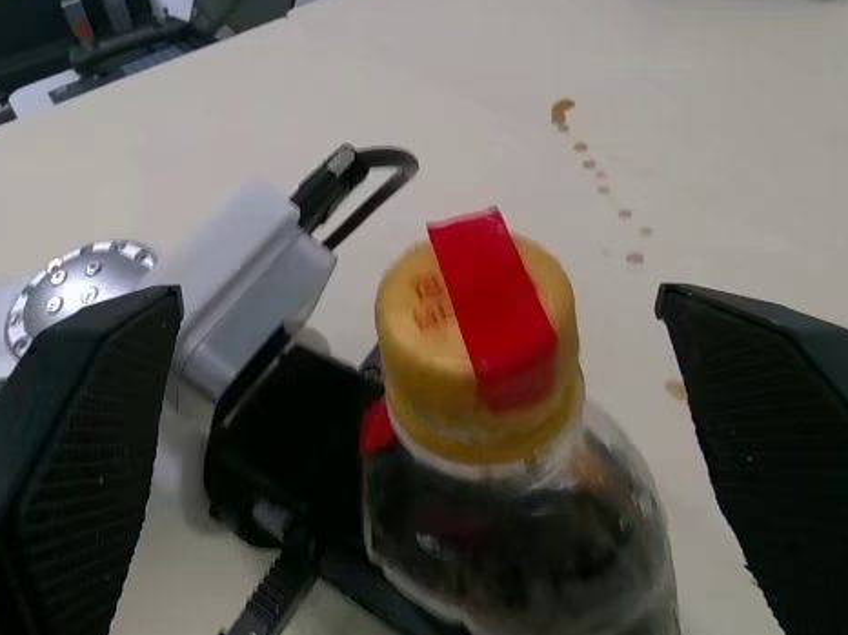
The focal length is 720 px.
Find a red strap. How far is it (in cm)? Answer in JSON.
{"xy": [508, 332], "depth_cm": 10.2}
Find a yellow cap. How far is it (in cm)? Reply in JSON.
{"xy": [439, 408], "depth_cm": 10.5}
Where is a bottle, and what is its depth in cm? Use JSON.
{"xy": [452, 453], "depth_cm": 11.2}
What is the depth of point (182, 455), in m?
0.18
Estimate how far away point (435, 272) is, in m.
0.11
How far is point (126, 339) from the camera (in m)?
0.08
